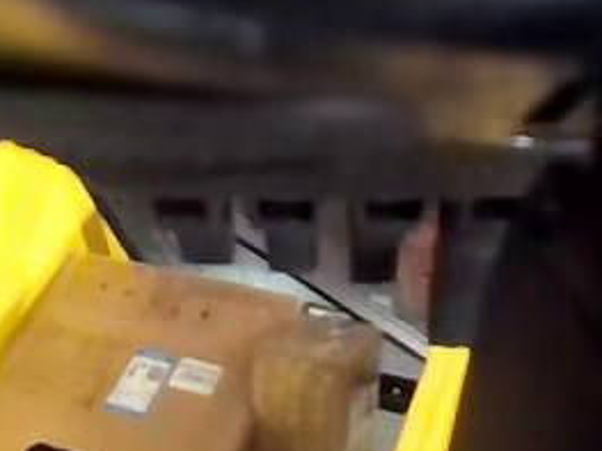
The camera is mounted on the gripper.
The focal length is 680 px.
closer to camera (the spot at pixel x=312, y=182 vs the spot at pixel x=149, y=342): the spot at pixel x=312, y=182
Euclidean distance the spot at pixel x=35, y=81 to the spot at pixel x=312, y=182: 2.6 centimetres
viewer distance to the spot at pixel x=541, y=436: 6.0 centimetres
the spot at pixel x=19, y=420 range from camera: 61.6 centimetres
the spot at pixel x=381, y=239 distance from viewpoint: 8.7 centimetres
